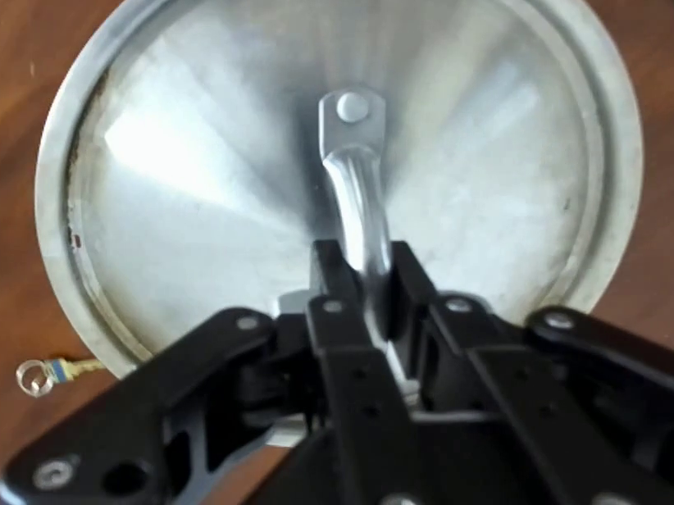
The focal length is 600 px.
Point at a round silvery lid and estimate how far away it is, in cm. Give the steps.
Pixel: (393, 6)
Edge pixels: (38, 169), (630, 88)
Size in the image = √((630 − 38)² + (169 − 88)²) = 598 px
True size ≈ 17.6 cm
Distance = focal length × true size ÷ size in the image = 600 × 17.6 ÷ 598 = 17.7 cm
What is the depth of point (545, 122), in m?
0.176
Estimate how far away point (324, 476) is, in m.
0.084
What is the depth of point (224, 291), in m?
0.185
